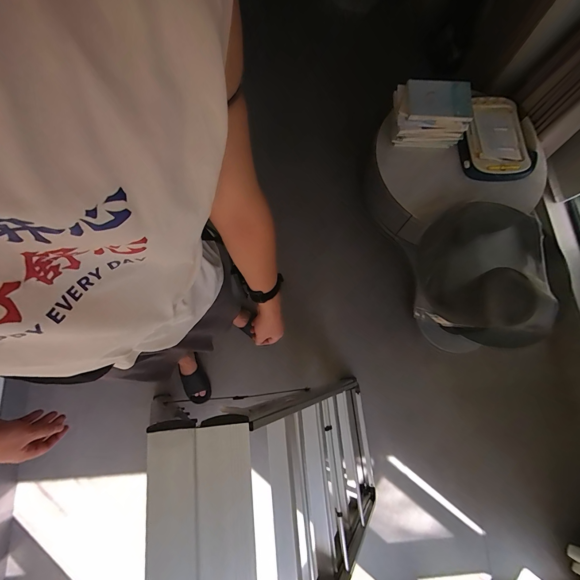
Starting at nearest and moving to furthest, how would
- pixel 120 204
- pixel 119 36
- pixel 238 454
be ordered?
1. pixel 119 36
2. pixel 120 204
3. pixel 238 454

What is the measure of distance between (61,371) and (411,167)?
152.2 centimetres

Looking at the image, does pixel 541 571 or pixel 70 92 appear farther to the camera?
pixel 541 571

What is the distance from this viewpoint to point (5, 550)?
1.193 m

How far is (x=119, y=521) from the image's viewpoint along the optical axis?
123.1 centimetres

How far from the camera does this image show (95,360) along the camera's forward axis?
382 millimetres

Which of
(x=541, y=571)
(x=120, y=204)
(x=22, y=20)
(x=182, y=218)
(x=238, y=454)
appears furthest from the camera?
(x=541, y=571)

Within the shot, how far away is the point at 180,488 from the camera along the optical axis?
45.8cm

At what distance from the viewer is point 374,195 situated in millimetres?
1462

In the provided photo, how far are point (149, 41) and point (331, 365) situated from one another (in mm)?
1372

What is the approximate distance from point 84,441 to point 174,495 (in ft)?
3.818

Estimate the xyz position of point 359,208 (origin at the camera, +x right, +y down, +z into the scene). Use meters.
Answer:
(0.374, -0.438, 1.583)

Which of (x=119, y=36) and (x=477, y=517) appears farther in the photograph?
(x=477, y=517)

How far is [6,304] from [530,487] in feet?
6.455

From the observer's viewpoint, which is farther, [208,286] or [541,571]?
[541,571]

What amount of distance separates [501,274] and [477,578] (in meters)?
1.264

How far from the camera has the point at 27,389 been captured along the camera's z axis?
1.283 m

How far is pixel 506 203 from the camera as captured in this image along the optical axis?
1253 millimetres

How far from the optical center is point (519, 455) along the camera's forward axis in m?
1.411

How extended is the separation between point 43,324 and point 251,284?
0.314 metres

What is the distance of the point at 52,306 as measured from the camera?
0.940 feet

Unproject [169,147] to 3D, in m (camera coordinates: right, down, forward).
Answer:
(-0.095, -0.112, 0.233)

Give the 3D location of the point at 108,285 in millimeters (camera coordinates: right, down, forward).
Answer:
(-208, -5, 337)
